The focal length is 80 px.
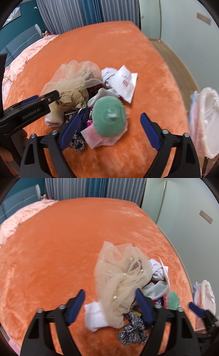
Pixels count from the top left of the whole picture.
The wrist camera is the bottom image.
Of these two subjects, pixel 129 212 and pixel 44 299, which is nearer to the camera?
pixel 44 299

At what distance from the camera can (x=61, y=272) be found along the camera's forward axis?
211 mm

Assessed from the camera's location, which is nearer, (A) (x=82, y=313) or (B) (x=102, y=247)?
(A) (x=82, y=313)

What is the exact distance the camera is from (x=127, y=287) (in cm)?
14.1

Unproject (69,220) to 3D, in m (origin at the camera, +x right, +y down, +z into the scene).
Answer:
(-0.246, -0.285, 0.416)

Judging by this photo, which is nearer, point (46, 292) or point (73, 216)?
point (46, 292)

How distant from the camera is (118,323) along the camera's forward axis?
12.3 cm

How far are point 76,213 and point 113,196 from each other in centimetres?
142.5

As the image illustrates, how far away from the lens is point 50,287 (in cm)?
17.8

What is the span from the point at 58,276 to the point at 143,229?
0.47 metres

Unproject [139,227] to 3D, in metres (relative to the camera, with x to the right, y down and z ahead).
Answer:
(0.168, -0.224, 0.421)

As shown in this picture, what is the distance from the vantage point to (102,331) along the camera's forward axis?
13.8 centimetres

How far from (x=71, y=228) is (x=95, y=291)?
0.34 meters

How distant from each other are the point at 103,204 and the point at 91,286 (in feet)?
2.79

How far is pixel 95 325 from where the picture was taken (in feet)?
0.38

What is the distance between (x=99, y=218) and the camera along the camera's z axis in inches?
17.52

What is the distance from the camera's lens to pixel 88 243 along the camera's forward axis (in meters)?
0.29
